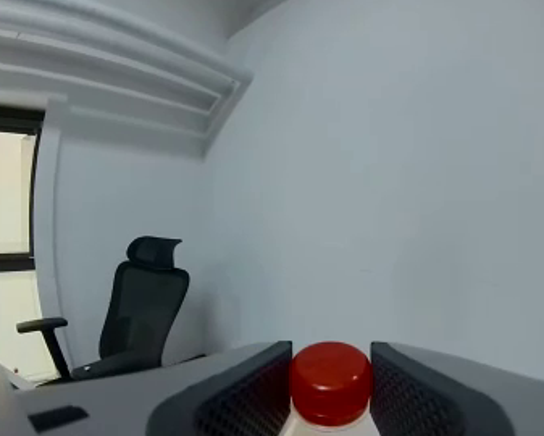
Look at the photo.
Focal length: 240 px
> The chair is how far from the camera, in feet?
3.8 ft or so.
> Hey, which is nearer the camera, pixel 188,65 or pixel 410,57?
Pixel 410,57.
